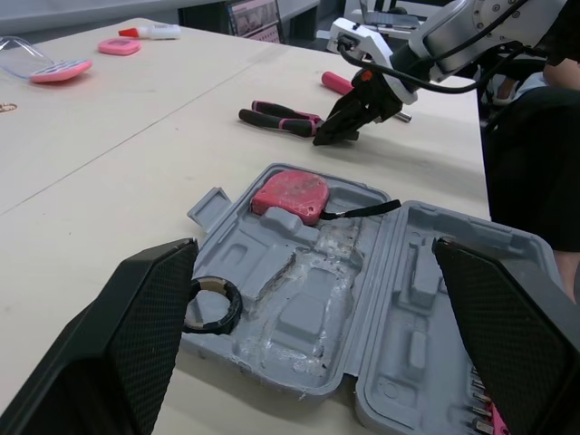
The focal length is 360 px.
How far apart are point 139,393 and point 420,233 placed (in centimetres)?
26.9

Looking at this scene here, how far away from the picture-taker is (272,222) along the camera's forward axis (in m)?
0.290

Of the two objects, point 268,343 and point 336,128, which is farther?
point 336,128

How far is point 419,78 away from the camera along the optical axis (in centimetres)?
36.9

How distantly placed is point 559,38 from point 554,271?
202 mm

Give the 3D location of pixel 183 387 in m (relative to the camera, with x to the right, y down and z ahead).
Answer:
(-0.058, 0.094, 0.196)

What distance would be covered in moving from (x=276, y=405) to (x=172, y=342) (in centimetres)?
13.4

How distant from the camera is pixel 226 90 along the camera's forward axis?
55.1 cm

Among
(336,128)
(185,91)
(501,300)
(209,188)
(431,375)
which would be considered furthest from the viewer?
(185,91)

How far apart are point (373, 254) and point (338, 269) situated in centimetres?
3.0

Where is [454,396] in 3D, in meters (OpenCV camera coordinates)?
(0.093, 0.100, 0.195)

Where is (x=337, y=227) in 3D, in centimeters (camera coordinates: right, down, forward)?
(4.2, 0.9, 30.3)

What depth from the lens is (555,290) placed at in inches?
2.57

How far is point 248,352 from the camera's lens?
0.676ft

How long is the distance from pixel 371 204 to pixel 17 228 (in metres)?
0.299

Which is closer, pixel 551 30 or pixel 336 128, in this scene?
pixel 551 30

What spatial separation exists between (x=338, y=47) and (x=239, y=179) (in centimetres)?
17.8

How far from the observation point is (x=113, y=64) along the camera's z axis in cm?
60.5

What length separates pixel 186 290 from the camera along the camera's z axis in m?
0.093

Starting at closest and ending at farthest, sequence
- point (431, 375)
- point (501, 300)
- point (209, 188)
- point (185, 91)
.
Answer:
1. point (501, 300)
2. point (431, 375)
3. point (209, 188)
4. point (185, 91)

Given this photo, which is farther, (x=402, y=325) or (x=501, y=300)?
(x=402, y=325)

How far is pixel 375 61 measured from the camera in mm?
376

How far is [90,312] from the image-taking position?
63mm
